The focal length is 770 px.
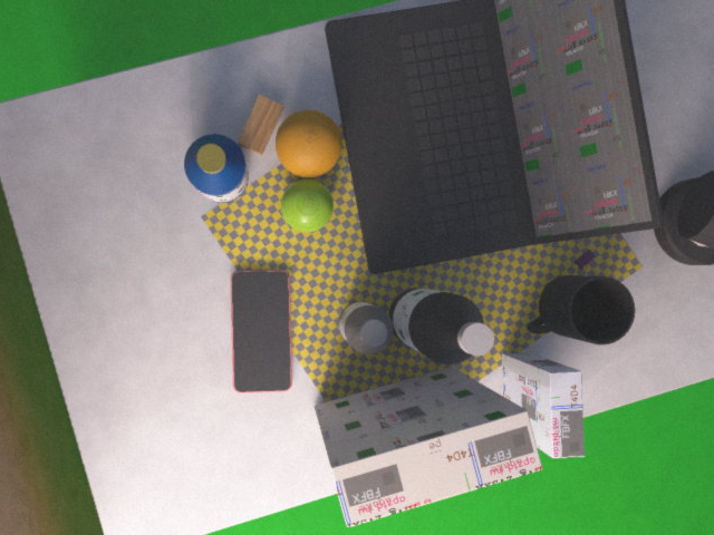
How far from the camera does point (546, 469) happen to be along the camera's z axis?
181.5cm

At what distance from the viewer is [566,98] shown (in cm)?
91.5

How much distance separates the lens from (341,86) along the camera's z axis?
0.981 meters

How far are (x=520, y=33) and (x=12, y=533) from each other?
32.47 inches

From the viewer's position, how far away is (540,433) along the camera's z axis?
2.881 ft

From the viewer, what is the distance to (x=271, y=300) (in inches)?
38.42

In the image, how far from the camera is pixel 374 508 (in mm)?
693

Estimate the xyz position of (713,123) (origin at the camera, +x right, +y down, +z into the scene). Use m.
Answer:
(0.481, -0.195, 1.047)

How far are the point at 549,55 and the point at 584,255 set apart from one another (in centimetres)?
26.7

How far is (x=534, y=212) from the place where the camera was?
995mm

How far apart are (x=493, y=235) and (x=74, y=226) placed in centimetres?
53.5

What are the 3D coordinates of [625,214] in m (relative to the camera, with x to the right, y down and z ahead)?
(0.301, -0.059, 0.868)

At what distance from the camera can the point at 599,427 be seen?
6.000 ft

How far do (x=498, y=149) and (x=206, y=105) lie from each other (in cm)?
37.9

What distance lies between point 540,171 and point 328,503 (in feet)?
3.516

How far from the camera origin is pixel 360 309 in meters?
0.896

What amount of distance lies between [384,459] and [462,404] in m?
0.136

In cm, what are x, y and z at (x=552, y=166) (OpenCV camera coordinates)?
(24.2, -12.5, 95.3)
